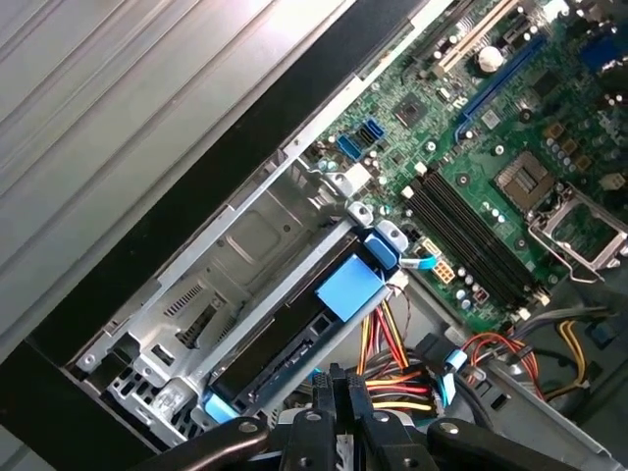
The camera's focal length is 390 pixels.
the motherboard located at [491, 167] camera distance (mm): 328
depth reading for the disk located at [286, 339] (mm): 187
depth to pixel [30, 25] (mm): 311
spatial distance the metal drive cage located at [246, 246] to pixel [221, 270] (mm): 30
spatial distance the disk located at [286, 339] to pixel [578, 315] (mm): 275
